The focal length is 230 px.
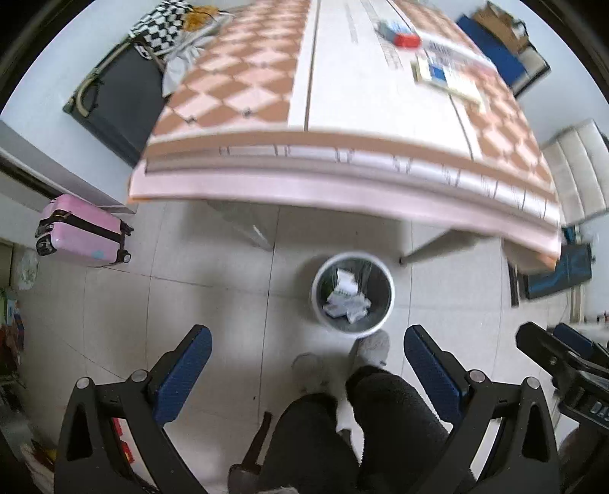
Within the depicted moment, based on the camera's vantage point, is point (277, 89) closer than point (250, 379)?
Yes

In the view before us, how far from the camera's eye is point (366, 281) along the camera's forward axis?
77.7 cm

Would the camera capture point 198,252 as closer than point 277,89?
No

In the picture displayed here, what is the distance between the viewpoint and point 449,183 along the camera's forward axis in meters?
0.23

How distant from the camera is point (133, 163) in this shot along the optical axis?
33.25 inches

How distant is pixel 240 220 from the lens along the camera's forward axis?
526mm

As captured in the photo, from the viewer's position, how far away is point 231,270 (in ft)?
3.01

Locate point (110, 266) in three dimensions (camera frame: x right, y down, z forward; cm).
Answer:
(-105.8, 4.8, 92.4)

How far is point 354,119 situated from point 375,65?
0.518ft

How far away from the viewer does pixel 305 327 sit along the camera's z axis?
87.5 centimetres

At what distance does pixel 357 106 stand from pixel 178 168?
0.24m

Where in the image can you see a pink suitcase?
(82,236)

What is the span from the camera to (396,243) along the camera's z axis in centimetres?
93.9

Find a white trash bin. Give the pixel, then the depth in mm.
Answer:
[318,304], 663 mm

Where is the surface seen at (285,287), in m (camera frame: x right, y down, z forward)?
(-0.087, 0.116, 0.905)

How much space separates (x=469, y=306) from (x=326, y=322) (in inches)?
29.20

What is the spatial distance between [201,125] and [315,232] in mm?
721

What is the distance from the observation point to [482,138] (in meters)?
0.25

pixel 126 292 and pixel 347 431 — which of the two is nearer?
pixel 347 431
